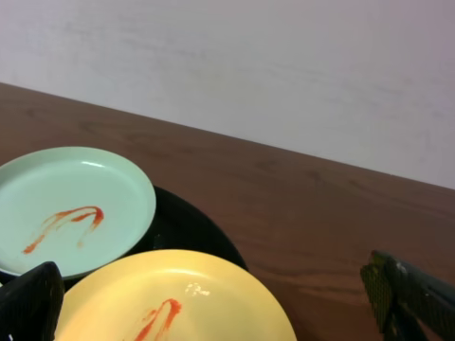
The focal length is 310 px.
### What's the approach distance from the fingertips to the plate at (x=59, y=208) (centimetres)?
23.5 cm

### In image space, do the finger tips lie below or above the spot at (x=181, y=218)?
Below

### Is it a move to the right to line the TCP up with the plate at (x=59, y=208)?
No

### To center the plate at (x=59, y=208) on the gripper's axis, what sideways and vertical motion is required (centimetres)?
17.3 cm to the left, 12.1 cm down

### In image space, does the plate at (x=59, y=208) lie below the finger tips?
No

